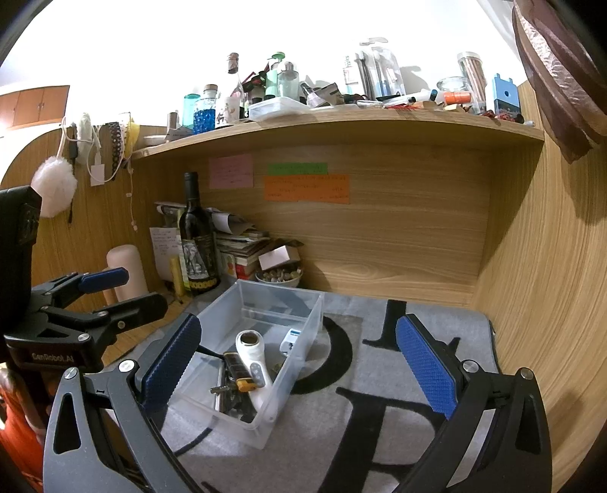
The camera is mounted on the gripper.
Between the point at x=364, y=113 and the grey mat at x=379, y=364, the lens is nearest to the point at x=364, y=113.
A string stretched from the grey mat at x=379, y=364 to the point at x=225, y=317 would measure 268 mm.
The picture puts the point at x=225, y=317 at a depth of 384 mm.
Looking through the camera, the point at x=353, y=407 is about 242 mm away.
